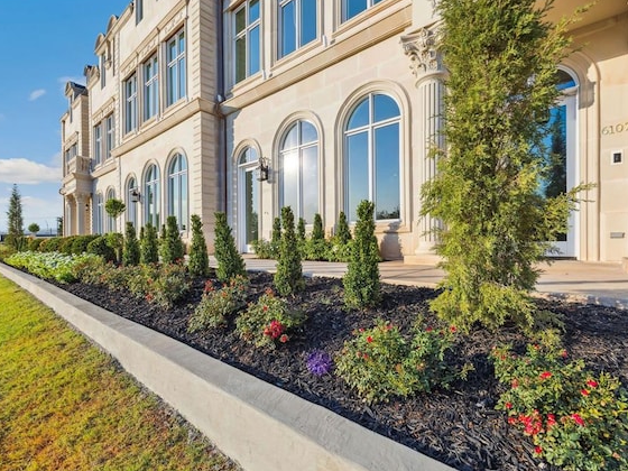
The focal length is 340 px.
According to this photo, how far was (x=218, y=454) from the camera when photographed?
2.05 meters

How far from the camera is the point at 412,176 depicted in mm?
7455

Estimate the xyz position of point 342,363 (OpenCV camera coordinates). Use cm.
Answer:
(20, 89, 234)

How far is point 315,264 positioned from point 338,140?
3.45 m

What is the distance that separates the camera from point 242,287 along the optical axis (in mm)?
4166

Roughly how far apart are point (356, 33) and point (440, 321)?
7950 mm

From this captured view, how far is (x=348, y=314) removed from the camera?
133 inches

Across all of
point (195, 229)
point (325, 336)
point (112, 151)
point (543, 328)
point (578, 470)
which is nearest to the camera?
point (578, 470)

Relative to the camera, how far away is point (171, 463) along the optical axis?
1.99 meters

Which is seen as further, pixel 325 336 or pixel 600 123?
pixel 600 123

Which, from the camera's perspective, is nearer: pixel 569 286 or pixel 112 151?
pixel 569 286

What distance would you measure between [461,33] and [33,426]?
443 centimetres

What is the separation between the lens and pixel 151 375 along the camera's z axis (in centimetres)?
282

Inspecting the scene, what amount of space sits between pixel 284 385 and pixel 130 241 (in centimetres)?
716

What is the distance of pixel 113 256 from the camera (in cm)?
1127

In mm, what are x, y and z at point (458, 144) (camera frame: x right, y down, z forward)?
(1130, -716, 2682)

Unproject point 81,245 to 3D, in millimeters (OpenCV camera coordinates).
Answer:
(-9034, 378, 12935)

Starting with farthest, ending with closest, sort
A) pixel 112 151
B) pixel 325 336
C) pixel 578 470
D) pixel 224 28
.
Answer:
pixel 112 151, pixel 224 28, pixel 325 336, pixel 578 470

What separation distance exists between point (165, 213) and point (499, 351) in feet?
47.7

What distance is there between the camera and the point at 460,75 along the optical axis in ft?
8.84

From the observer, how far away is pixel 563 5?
220 inches

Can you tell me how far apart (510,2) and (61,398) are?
476cm

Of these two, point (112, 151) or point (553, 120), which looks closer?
point (553, 120)
